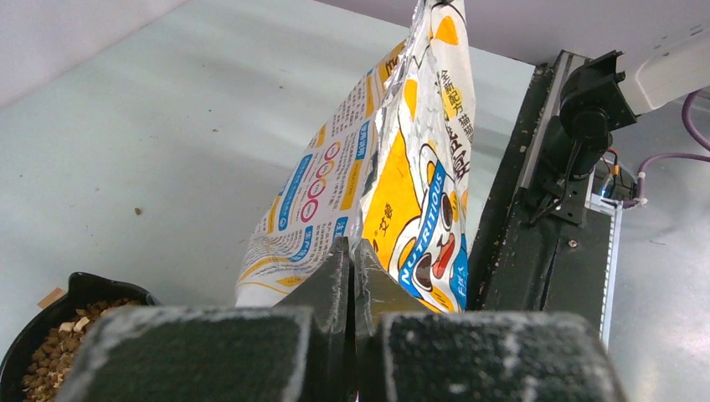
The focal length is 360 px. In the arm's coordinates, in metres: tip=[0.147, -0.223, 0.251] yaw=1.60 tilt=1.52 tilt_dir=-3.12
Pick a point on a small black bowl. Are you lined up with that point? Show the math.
Small black bowl: at (92, 289)
Where the gripper would land if it went straight down: (353, 247)
Offset right in the picture ≈ -0.238 m
Offset up in the picture ≈ 0.061 m (as if seen from straight overhead; perspective puts the point's pixel below the landing spot)
Picture right, in the arm's axes = (cos(yaw), sin(yaw)) = (cos(1.60), sin(1.60)) = (-0.029, 1.000)
Picture up, in the arm's axes = (-sin(yaw), cos(yaw)) = (-1.000, -0.029)
Move = offset right × picture right + offset up × picture up = -0.238 × (-0.029, 1.000) + 0.061 × (-1.000, -0.029) = (-0.054, -0.240) m
Goal = tip + move = (0.147, -0.223) + (-0.054, -0.240) = (0.093, -0.463) m
Length of the move = √((-0.054)² + (-0.240)²) = 0.246 m
Lined up (within 0.02 m)? 0.246 ≥ 0.02, so no
